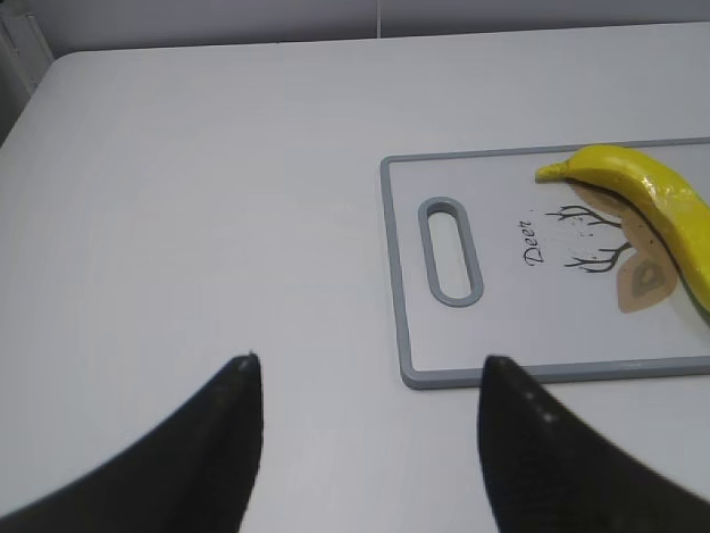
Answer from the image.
depth of point (x=490, y=350)	0.386 metres.
distance from camera to point (x=43, y=329)	0.426 metres.
point (x=67, y=155) depth estimate	0.561 metres.
estimated depth of point (x=368, y=247)	0.457 metres.
point (x=207, y=422) depth	0.089 metres.
depth to point (x=599, y=135)	0.523 metres.
